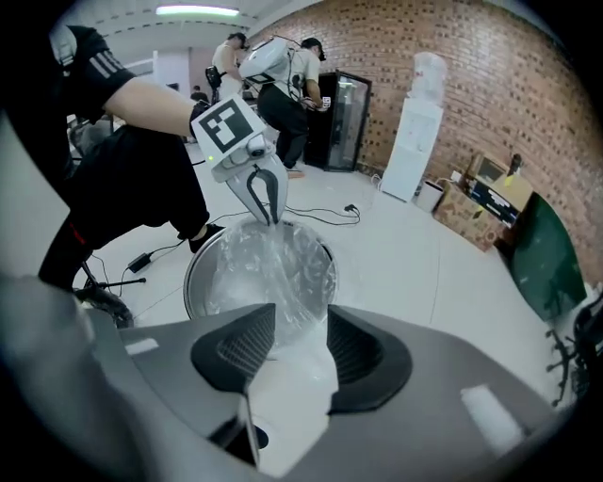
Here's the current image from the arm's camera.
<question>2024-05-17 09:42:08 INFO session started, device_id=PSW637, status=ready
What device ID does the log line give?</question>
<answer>The log line gives the device ID as PSW637.</answer>
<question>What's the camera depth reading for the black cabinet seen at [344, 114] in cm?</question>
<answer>116.4 centimeters</answer>
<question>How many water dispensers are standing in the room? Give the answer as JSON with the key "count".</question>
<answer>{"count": 1}</answer>
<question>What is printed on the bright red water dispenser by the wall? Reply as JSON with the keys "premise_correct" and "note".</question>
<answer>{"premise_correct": false, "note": "The water dispenser by the wall is white, not red."}</answer>
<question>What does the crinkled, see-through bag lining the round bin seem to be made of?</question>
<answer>Thin clear plastic</answer>
